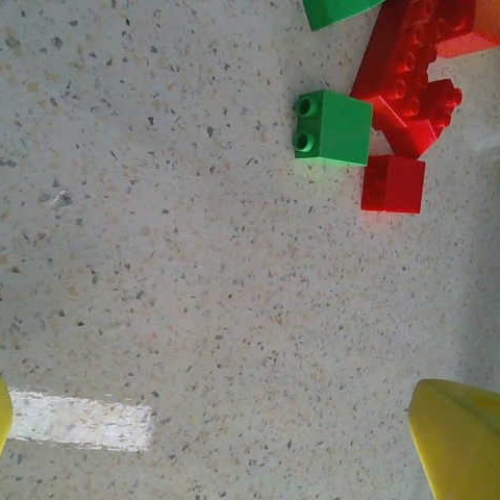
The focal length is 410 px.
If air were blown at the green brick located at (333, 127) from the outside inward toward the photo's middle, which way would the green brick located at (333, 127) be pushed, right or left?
Left
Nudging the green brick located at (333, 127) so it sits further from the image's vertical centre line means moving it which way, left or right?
Right
